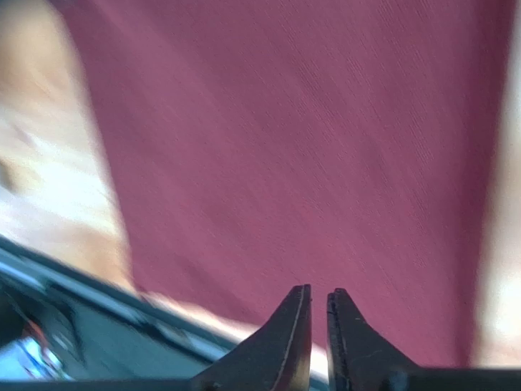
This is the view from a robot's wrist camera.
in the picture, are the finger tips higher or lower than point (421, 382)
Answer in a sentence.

In the picture, the finger tips appear higher than point (421, 382).

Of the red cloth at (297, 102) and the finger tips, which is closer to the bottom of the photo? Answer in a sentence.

The finger tips are nearer the bottom of the photo than the red cloth at (297, 102).

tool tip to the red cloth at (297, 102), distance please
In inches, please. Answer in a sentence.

The straight-line distance between the gripper tips and the red cloth at (297, 102) is 4.2 in.

